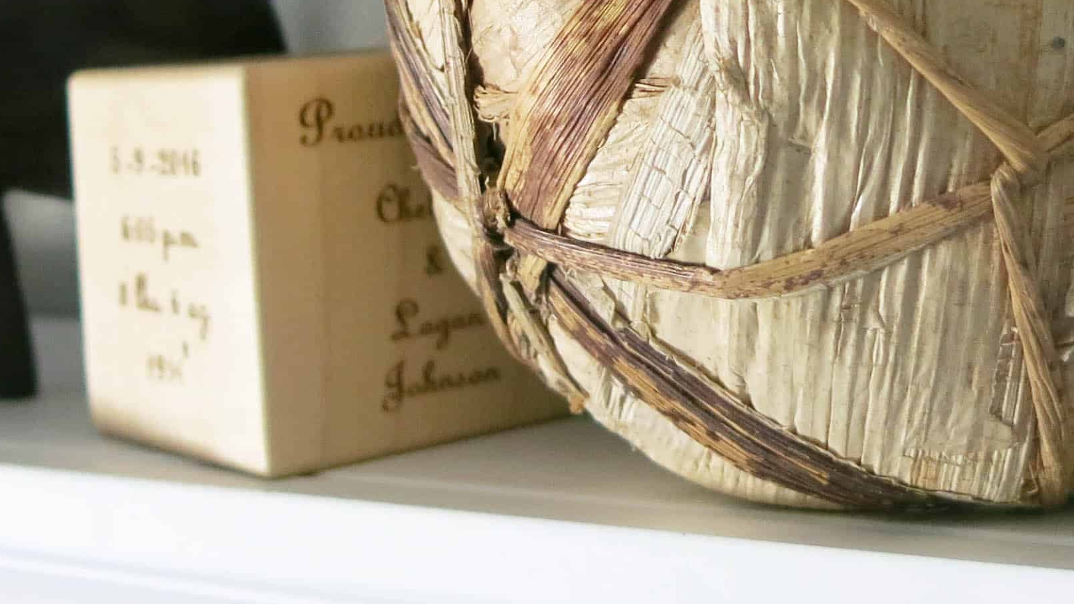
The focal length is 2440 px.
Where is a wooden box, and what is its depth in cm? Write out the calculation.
Location: (271, 268)
Opposite edges: (80, 77), (440, 441)
Apparent span = sqrt((440 - 80)^2 + (441 - 77)^2) = 512 px
Physical span: about 9.2 cm
Distance from the camera = focal length * physical span / apparent span = 2440 * 9.2 / 512 = 43.8 cm
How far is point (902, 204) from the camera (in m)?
0.334
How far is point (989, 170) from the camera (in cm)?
33.2
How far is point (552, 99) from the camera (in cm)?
35.5
